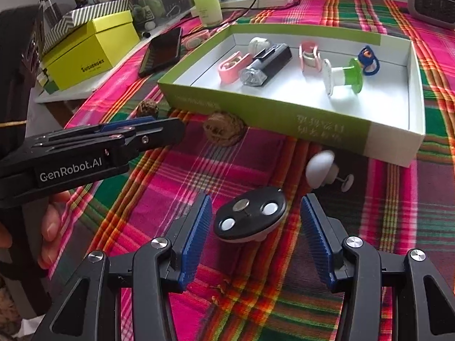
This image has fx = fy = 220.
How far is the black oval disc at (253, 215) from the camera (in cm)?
12.4
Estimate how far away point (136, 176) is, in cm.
18.6
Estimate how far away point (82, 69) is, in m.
0.42
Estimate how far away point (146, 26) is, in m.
0.55
